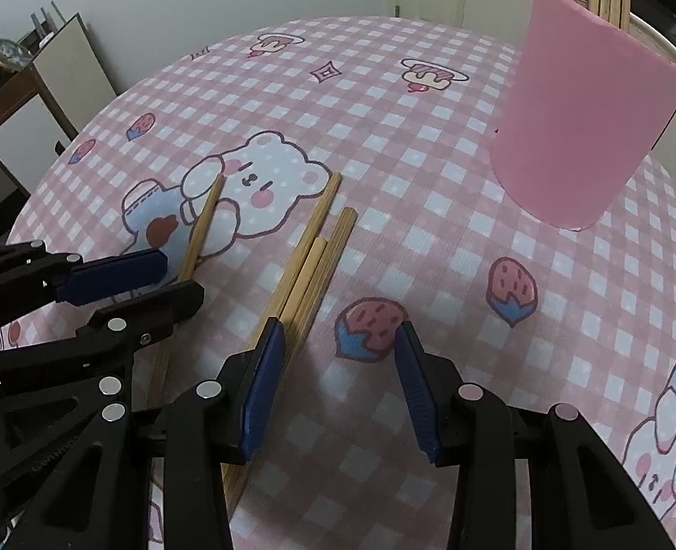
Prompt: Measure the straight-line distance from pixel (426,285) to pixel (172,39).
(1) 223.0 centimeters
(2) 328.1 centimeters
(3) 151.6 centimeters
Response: (3) 151.6 centimeters

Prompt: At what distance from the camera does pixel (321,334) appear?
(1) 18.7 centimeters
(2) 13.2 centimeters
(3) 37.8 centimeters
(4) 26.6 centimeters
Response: (2) 13.2 centimeters

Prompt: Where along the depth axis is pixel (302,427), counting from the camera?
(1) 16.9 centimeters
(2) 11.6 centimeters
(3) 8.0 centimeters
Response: (2) 11.6 centimeters

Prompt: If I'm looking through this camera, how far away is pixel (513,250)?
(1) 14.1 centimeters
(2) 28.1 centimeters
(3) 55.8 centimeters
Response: (1) 14.1 centimeters

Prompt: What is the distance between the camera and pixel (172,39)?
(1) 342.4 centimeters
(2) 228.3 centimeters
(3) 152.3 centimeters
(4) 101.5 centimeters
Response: (4) 101.5 centimeters

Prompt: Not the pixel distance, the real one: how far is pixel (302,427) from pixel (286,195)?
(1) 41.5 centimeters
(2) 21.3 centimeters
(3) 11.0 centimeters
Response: (3) 11.0 centimeters

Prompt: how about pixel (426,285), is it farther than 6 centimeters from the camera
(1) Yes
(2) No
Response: (1) Yes

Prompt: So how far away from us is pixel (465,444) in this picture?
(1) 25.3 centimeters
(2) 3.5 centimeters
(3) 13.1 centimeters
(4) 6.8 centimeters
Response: (4) 6.8 centimeters

